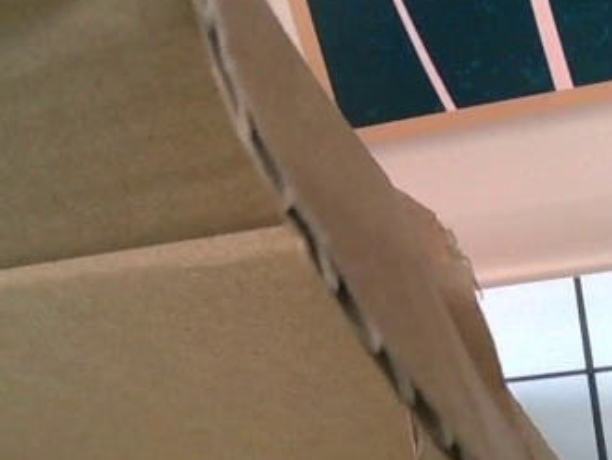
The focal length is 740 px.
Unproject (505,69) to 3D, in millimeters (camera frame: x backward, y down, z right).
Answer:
(-439, -99, 122)

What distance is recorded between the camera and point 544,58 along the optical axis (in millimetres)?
429

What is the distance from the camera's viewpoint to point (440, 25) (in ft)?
1.438

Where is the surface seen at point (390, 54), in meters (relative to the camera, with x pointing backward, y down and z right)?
(-0.455, -0.109, 0.053)

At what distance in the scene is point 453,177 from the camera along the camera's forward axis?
477 mm

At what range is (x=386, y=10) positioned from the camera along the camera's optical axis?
0.443 meters

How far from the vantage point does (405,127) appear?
0.472 meters

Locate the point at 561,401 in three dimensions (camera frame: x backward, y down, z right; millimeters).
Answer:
(-351, 86, 128)

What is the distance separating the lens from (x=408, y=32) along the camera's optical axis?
0.445 metres

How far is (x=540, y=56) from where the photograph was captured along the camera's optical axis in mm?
429

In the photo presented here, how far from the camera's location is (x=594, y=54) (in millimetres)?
420

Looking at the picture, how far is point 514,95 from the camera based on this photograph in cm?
44.4
